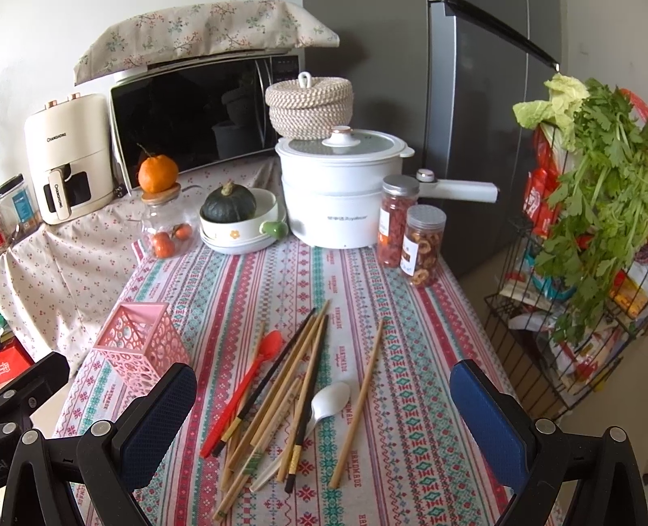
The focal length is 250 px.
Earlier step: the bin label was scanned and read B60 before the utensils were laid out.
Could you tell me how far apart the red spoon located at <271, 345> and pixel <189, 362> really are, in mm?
115
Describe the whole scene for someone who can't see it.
A table with a colourful patterned cloth holds loose chopsticks, two spoons, a pink openwork basket, jars, a squash in a bowl and a white electric pot. Behind it are an air fryer, a microwave and a grey fridge, and a wire rack of leafy vegetables and packets stands to the right. Dark gripper jaws with blue pads reach in from both sides at the bottom.
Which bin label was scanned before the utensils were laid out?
B60
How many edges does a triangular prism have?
Nine edges
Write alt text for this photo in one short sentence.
Two gripper jaws face a kitchen table with scattered chopsticks, spoons, a pink basket and a white pot.
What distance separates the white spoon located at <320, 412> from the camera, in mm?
296
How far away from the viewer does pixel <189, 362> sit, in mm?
358
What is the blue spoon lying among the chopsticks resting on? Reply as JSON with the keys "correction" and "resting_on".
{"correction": "No spoon there is blue; one is red and the other is white.", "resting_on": "a patterned tablecloth"}
